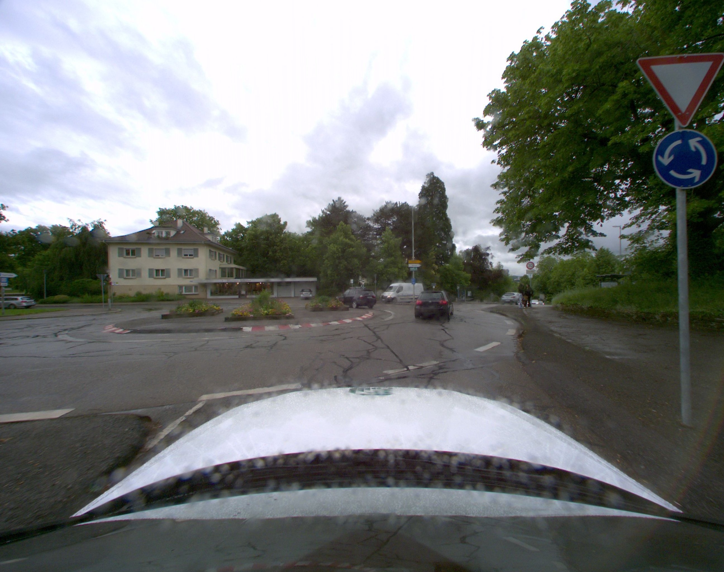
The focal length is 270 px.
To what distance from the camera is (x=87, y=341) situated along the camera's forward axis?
28.9 feet

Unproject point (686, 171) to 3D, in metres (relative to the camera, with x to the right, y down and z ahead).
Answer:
(3.26, -1.14, 2.77)

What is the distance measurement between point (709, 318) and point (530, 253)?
6042 millimetres

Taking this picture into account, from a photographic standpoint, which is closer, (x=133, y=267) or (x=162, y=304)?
(x=162, y=304)

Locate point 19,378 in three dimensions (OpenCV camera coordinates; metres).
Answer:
(-6.36, 1.70, 4.96)

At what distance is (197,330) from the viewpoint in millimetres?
10349

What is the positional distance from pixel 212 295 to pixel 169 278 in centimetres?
682

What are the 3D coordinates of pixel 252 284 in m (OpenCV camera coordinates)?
(-18.79, 0.05, 44.33)

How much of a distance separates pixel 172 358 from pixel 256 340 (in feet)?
8.02

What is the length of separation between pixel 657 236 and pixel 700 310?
34.0 feet

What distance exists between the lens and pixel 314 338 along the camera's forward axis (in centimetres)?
844

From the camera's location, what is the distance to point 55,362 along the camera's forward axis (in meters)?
6.10

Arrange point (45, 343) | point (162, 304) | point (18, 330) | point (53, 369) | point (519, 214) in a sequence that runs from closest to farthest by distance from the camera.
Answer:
point (53, 369)
point (45, 343)
point (519, 214)
point (18, 330)
point (162, 304)

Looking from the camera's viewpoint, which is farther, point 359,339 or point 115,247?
point 115,247

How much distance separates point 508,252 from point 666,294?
5735 mm

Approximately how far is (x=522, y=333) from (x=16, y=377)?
11920mm

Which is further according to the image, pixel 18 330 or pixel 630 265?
pixel 630 265

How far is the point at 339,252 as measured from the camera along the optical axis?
119 feet

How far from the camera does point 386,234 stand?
4138 centimetres

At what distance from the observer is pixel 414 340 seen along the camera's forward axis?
7955mm

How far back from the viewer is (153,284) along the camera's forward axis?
41765mm

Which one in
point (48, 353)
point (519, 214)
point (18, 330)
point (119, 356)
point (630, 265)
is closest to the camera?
point (119, 356)

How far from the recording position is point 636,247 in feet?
52.6
